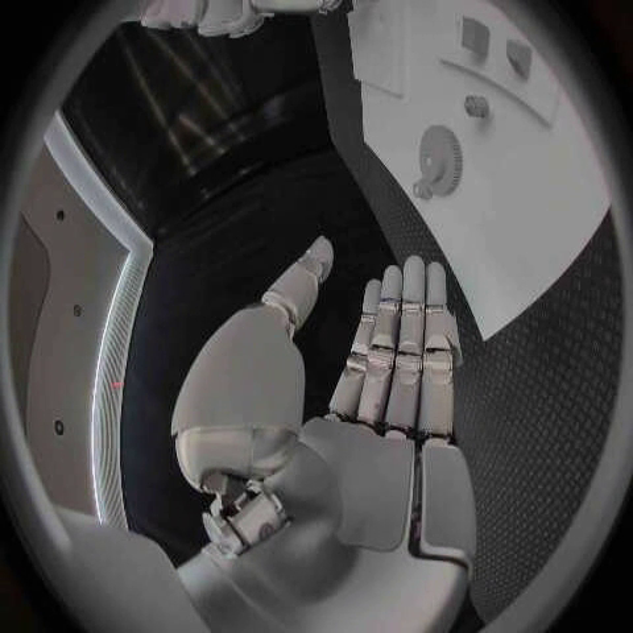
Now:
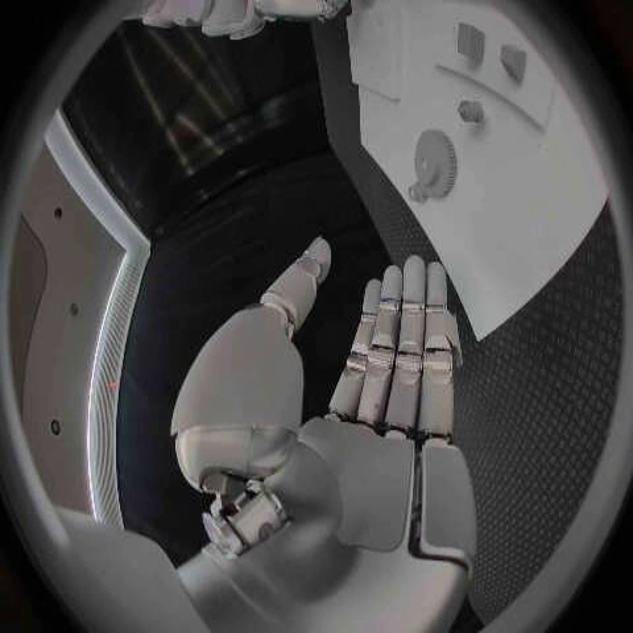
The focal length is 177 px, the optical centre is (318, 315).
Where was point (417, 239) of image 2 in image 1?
[421, 237]
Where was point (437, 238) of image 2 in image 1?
[442, 235]
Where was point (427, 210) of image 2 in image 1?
[433, 207]
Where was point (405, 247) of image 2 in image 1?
[409, 245]
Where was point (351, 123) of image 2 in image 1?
[353, 120]
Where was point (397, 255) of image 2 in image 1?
[401, 253]
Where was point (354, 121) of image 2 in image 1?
[356, 119]
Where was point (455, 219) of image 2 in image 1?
[461, 217]
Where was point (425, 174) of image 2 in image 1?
[429, 171]
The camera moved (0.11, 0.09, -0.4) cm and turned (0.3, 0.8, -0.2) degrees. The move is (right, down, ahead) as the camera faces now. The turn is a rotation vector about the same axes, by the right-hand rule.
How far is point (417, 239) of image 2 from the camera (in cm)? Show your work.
Same point in image 1: (421, 237)
Lens distortion: too large to triangulate
Depth ≈ 23.1 cm
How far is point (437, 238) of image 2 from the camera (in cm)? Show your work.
Same point in image 1: (442, 235)
Lens distortion: too large to triangulate
Depth ≈ 18.4 cm
